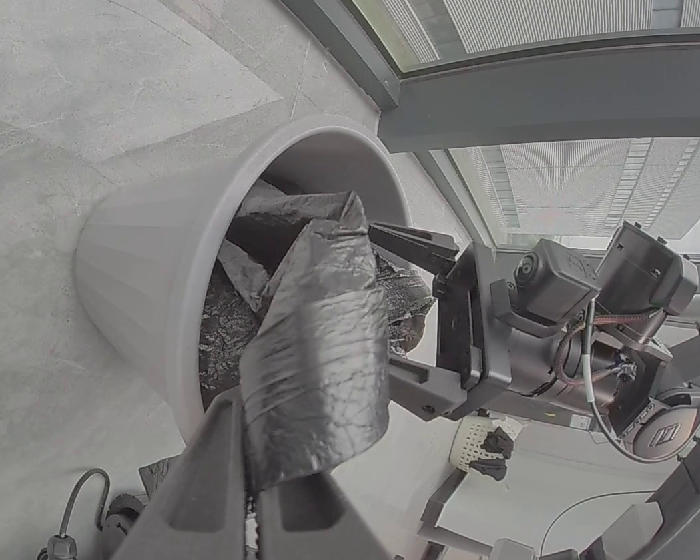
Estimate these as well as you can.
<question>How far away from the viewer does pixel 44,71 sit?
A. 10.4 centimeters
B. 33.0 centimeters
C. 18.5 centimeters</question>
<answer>C. 18.5 centimeters</answer>
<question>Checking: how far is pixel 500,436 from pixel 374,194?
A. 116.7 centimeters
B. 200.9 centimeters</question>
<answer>B. 200.9 centimeters</answer>
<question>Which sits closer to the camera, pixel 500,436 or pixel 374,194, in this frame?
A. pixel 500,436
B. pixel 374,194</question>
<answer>B. pixel 374,194</answer>
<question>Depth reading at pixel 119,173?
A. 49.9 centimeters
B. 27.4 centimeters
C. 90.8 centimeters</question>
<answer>B. 27.4 centimeters</answer>
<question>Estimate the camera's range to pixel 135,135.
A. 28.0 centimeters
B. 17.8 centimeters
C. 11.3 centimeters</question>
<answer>A. 28.0 centimeters</answer>
